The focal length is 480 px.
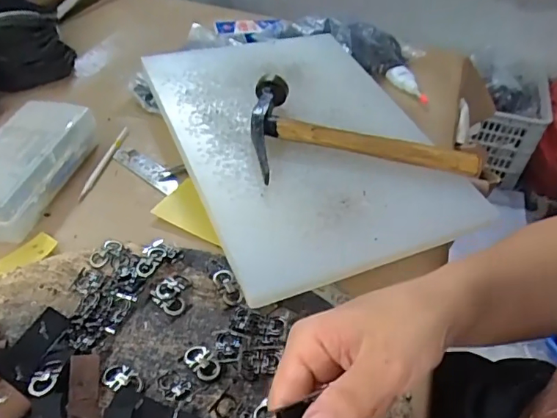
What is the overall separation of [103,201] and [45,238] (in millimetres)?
69

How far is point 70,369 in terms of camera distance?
335mm

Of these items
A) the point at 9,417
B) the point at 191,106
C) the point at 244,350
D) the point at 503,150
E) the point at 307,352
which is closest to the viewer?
the point at 307,352

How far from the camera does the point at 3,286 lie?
40.3 centimetres

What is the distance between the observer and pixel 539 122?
1.457 m

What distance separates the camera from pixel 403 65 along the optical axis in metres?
0.692

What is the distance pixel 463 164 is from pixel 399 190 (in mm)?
75

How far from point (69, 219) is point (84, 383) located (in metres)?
0.194

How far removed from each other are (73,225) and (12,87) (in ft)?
0.932

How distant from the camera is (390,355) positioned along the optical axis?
23.0 centimetres

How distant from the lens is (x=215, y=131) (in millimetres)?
512

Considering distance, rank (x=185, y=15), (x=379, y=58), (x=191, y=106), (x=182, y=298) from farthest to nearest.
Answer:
(x=185, y=15) > (x=379, y=58) > (x=191, y=106) > (x=182, y=298)

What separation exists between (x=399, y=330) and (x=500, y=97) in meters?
1.650

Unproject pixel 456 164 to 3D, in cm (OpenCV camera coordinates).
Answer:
(18.0, -4.5, 48.0)

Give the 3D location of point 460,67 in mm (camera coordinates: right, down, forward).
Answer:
(285, -222, 745)

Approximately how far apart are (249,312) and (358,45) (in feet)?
1.506

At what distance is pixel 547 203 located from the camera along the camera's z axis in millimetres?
1610

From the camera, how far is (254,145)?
0.489m

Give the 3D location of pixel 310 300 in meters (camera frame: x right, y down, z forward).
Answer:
(0.027, 0.075, 0.400)

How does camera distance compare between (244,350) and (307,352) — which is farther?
(244,350)

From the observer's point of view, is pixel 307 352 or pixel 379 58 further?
pixel 379 58

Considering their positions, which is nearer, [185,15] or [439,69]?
[439,69]

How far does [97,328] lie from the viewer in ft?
1.217
